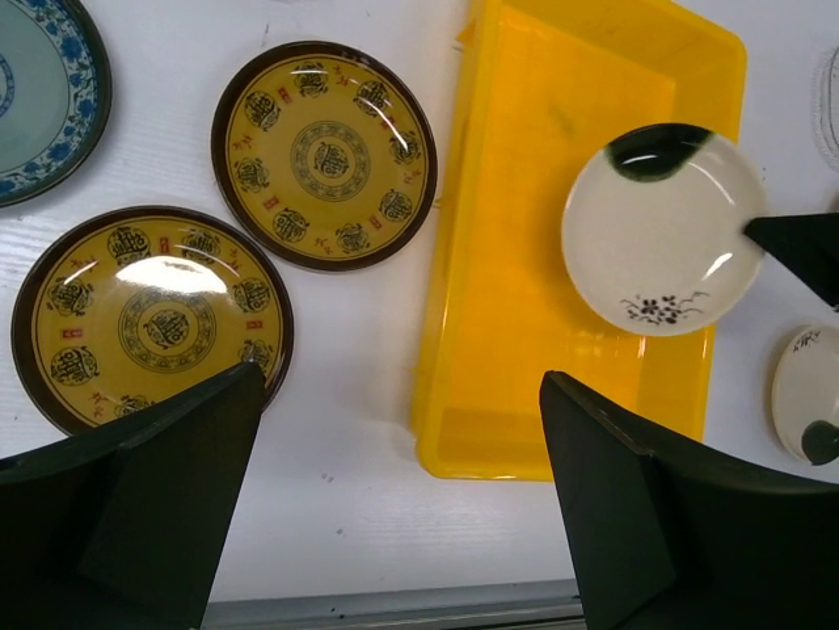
**gripper to the blue-patterned plate at 54,58: go left or go right?
A. left
B. right**
A

**In this image, how far are the gripper's fingertips from the cream plate at 657,250?
A. 30.2 cm
B. 20.3 cm
C. 44.9 cm**
A

**After a 50 cm push forward along its pointing axis, is the end effector still shy of the blue-patterned plate at 54,58?
A. Yes
B. No**
B

**Tell the distance of the fingers tips to the yellow plastic bin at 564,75.
A. 52.9 cm
B. 74.2 cm
C. 104.2 cm
D. 37.7 cm**
D

